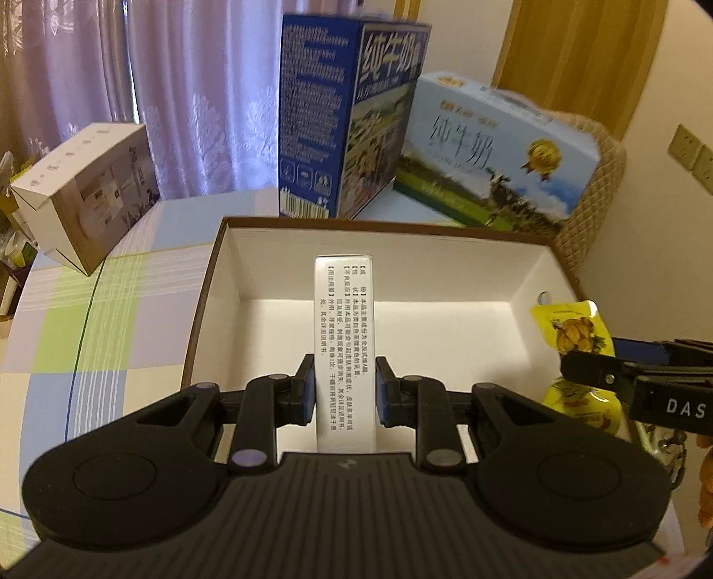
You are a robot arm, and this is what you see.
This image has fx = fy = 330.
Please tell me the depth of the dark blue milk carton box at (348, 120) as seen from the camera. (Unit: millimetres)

315 mm or so.

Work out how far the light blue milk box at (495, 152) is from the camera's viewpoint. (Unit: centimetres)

Depth: 40.0 cm.

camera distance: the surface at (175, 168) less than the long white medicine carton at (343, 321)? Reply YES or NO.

NO.

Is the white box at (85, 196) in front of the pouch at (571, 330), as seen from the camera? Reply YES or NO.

NO.

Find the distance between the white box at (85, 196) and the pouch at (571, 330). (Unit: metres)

0.497 m

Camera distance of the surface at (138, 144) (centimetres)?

Estimated at 36.7 cm.

